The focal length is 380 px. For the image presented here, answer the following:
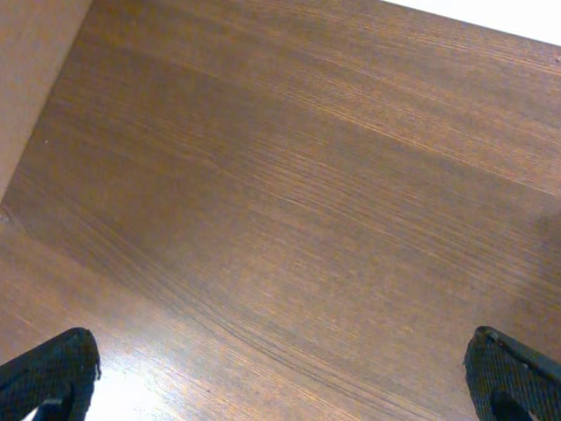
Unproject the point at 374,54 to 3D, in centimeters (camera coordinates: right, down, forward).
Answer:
(10.6, -17.6, 42.5)

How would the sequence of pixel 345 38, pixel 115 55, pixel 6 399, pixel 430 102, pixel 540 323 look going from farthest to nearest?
pixel 115 55
pixel 345 38
pixel 430 102
pixel 540 323
pixel 6 399

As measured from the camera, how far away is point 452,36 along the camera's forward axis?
0.408 meters

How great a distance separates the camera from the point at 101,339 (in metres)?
0.453

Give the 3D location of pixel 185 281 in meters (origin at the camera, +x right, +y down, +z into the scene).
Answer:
(-0.109, 0.081, 0.438)

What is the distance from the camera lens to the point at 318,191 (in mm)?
418

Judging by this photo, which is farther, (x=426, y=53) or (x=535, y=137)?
(x=426, y=53)

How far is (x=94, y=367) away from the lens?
9.6 centimetres

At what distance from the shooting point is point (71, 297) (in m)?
0.469

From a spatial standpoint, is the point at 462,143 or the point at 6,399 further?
the point at 462,143

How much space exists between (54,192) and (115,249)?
121 millimetres

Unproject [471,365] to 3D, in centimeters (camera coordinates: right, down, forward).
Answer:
(4.8, 3.9, 9.3)

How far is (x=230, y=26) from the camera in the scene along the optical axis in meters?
0.471

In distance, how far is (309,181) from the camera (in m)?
0.422

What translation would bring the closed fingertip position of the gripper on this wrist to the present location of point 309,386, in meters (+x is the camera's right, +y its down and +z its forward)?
(0.029, 0.149, 0.298)

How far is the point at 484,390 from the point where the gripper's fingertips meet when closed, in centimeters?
4.9

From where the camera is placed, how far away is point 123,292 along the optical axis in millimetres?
454

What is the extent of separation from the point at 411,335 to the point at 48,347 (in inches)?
14.23

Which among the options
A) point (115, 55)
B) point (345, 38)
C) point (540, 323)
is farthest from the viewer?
point (115, 55)

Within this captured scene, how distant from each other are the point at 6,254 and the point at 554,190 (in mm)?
649

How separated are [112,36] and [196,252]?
0.315 m

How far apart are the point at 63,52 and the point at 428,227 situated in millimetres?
522

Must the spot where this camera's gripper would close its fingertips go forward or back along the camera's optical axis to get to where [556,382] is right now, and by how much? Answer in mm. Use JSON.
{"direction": "back", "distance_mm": 30}

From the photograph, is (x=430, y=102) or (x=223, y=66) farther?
(x=223, y=66)

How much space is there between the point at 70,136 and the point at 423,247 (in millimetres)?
459

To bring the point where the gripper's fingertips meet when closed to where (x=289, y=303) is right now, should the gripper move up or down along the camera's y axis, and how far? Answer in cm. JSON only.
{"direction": "down", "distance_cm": 6.6}

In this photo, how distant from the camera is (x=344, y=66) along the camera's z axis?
43.1 cm
